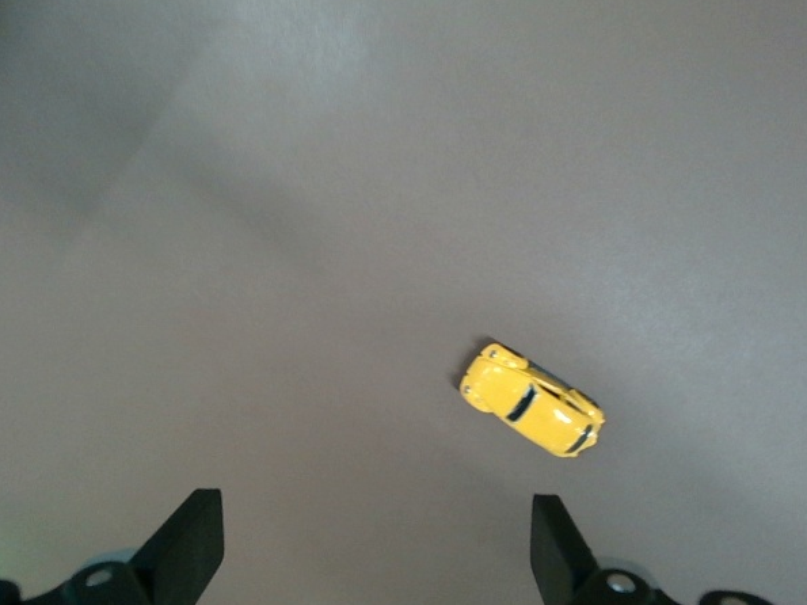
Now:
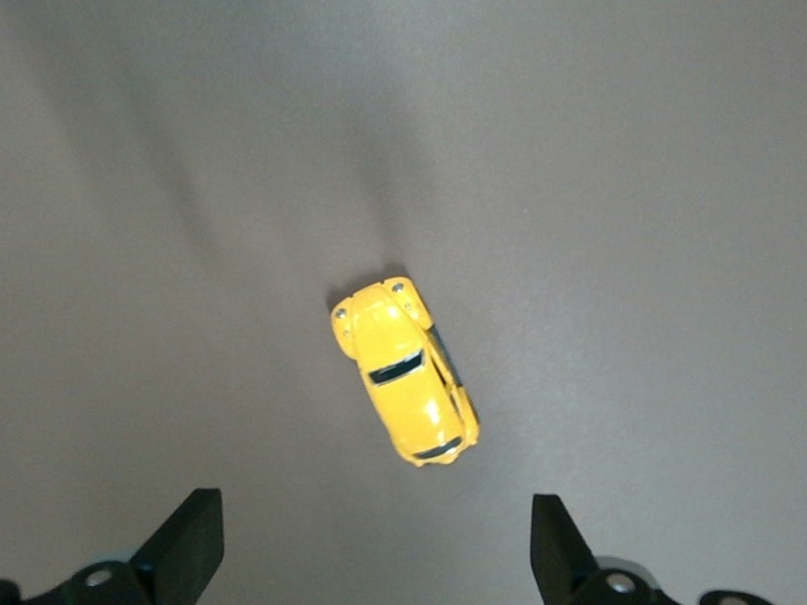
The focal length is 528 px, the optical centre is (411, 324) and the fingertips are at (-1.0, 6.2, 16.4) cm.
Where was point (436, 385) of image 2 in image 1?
[553, 401]
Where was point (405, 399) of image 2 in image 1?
[539, 420]
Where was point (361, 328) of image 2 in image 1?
[485, 391]
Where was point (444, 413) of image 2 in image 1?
[570, 414]
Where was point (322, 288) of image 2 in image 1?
[444, 377]
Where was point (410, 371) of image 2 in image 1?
[531, 401]
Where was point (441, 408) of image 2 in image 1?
[566, 413]
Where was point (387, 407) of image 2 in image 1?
[530, 431]
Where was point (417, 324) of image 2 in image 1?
[518, 369]
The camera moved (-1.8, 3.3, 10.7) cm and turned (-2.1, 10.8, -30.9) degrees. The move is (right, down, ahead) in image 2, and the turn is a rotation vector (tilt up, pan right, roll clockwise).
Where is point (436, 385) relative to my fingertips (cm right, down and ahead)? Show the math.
Match in image 1: (553, 401)
Lens distortion: small
With the camera's turn undone = (553, 401) rotated by (2.1, -10.8, 30.9) degrees = (402, 415)
Parallax in x = 402 - 436 = -34 px
Pixels from centre = 402 - 411 = -9 px
Depth = (focal length · move right - pixels from centre · move ahead) / parallax = (528 · (-1.8) - (-9) · 10.7) / (-34) = (-950.4 - (-96.3)) / (-34) = -854.1 / (-34) = 25.1 cm
Right of the camera = (x - centre x) · depth / focal length = (436 - 411) · 25.1 / 528 = 1.2 cm
Down from the camera = (y - centre y) · depth / focal length = (385 - 324) · 25.1 / 528 = 2.9 cm
From the fingertips = (right, down, depth) - fingertips = (1.2, 2.9, 25.1) - (-1.0, 6.2, 16.4) = (2.2, -3.3, 8.7) cm
Would closing now pinch that exact spot? no
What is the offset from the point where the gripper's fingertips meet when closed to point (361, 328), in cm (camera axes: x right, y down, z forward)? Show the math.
Match in image 1: (485, 391)
Lens distortion: small
With the camera's turn undone = (485, 391) rotated by (2.1, -10.8, 30.9) degrees = (350, 374)
Parallax in y = 374 - 328 = 46 px
Pixels from centre = 374 - 324 = 50 px
Depth = (focal length · move down - pixels from centre · move ahead) / parallax = (528 · 3.3 - 50 · 10.7) / 46 = (1742.4 - 535) / 46 = 1207.4 / 46 = 26.2 cm
Right of the camera = (x - centre x) · depth / focal length = (361 - 411) · 26.2 / 528 = -2.5 cm
Down from the camera = (y - centre y) · depth / focal length = (328 - 324) · 26.2 / 528 = 0.2 cm
From the fingertips = (right, down, depth) - fingertips = (-2.5, 0.2, 26.2) - (-1.0, 6.2, 16.4) = (-1.5, -6.0, 9.8) cm
Would closing now pinch that exact spot? no
